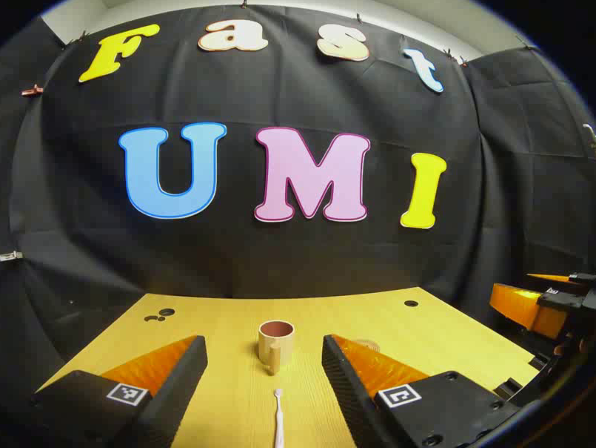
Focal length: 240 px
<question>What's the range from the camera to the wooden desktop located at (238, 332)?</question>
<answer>About 55.9 cm from the camera.</answer>
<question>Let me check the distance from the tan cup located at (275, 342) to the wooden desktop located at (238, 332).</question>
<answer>Close to 18.9 cm.</answer>
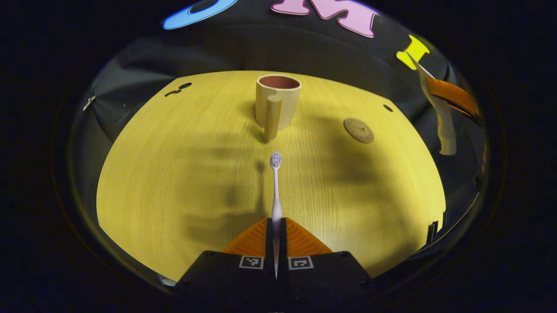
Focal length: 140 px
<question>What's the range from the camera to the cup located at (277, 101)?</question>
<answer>About 17.2 cm from the camera.</answer>
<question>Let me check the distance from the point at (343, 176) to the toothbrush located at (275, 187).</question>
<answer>Close to 13.5 cm.</answer>
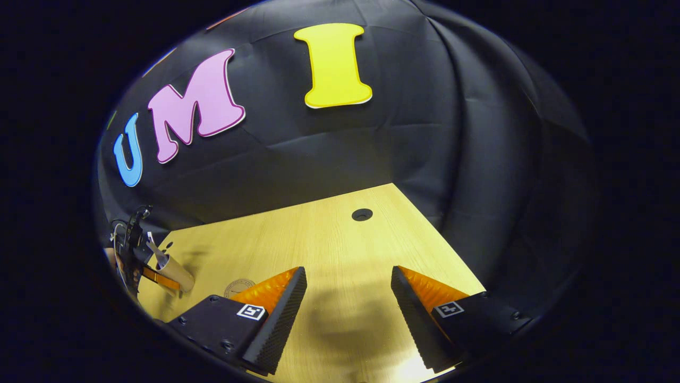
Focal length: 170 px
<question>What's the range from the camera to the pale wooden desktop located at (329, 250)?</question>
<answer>About 33.5 cm from the camera.</answer>
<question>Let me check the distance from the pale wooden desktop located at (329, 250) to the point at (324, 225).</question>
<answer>Close to 9.6 cm.</answer>
